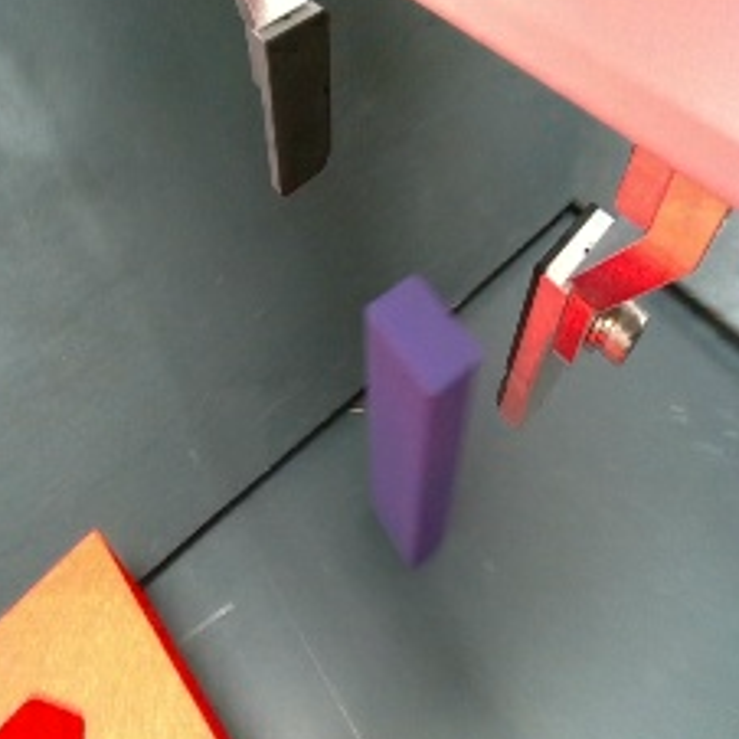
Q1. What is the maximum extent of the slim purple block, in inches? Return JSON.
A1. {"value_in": 3.9}

